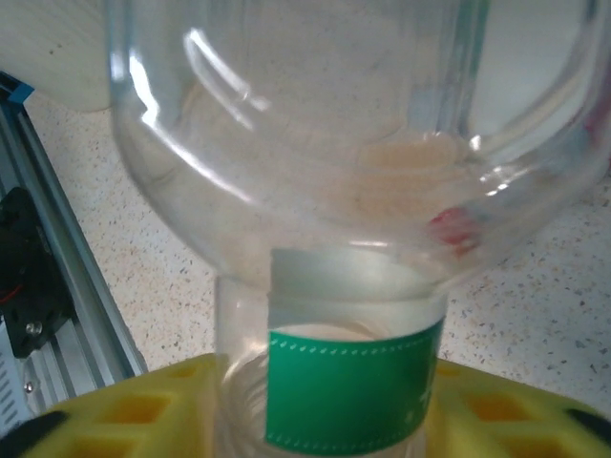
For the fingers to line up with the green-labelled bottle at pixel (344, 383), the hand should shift 0.4 centimeters to the right.
